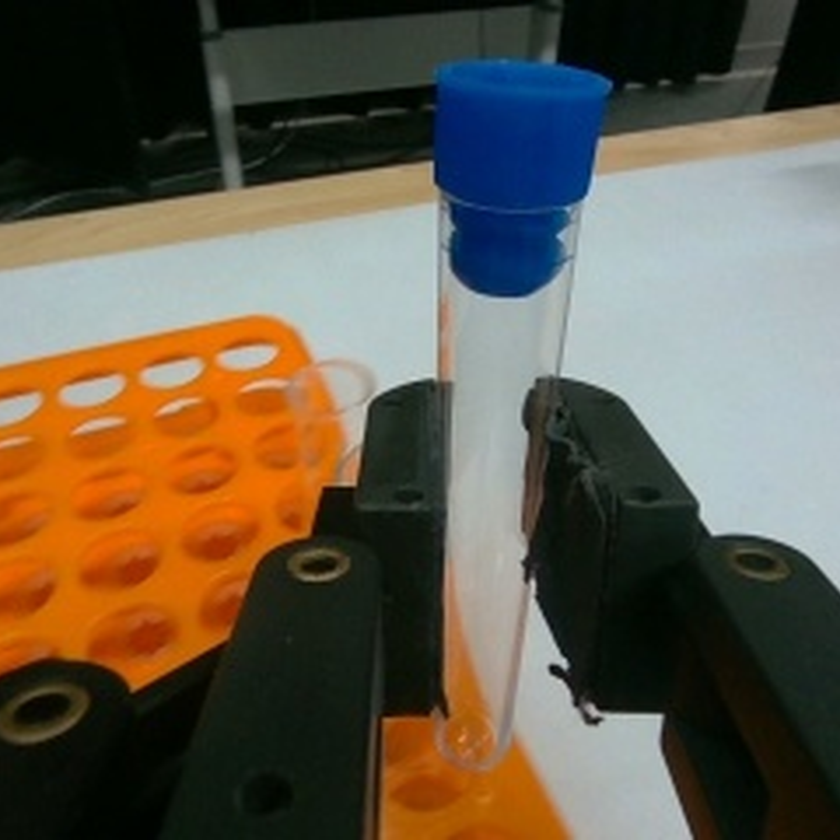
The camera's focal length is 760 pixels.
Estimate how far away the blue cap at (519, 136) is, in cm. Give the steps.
Physical size: about 1.3 cm
Opposite edges: (435, 136), (596, 136)
Size in pixels = 596 - 435 = 161 px
Distance = focal length * physical size / size in pixels = 760 * 1.3 / 161 = 6.1 cm
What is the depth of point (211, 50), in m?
1.50
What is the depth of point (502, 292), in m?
0.07
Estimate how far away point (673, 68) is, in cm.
242.2
